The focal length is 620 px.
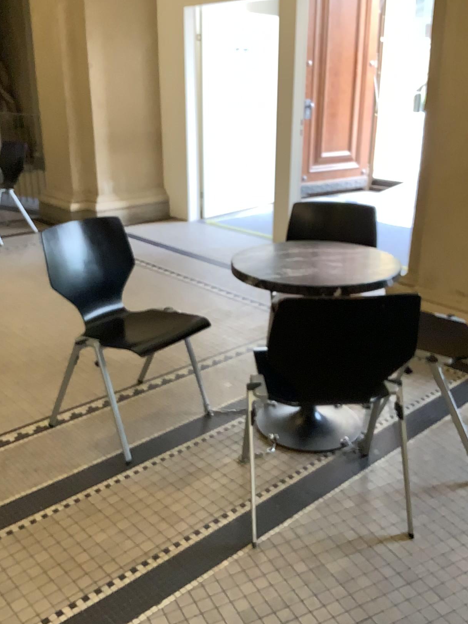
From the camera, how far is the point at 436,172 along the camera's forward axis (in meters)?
3.22

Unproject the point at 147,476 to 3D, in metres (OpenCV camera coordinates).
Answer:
(-0.32, 0.60, 2.30)

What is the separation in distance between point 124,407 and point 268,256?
94 centimetres

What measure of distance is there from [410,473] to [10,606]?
1.40 meters

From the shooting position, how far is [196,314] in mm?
3799

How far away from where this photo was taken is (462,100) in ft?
9.88

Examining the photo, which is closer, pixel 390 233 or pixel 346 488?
pixel 346 488

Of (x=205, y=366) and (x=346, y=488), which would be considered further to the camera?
(x=205, y=366)

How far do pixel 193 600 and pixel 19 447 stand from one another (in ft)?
3.46

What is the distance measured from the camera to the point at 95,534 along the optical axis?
2002 mm

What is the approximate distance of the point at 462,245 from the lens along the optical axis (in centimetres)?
318

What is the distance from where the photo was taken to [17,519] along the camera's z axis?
206cm

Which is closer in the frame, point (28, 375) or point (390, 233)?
point (28, 375)

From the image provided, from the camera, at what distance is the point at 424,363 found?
9.93 feet

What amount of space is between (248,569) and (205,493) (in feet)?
1.28

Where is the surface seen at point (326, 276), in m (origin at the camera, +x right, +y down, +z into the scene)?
(0.33, -0.12, 2.19)

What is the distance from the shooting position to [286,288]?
6.52 ft

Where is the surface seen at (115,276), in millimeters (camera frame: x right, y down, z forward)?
(-517, -154, 2705)

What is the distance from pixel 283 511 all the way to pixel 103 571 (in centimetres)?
62

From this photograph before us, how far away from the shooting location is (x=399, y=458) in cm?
233

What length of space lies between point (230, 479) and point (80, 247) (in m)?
1.10

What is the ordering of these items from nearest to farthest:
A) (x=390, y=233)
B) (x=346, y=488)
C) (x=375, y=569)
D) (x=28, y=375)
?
(x=375, y=569), (x=346, y=488), (x=28, y=375), (x=390, y=233)

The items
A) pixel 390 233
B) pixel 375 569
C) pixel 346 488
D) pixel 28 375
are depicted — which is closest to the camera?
pixel 375 569
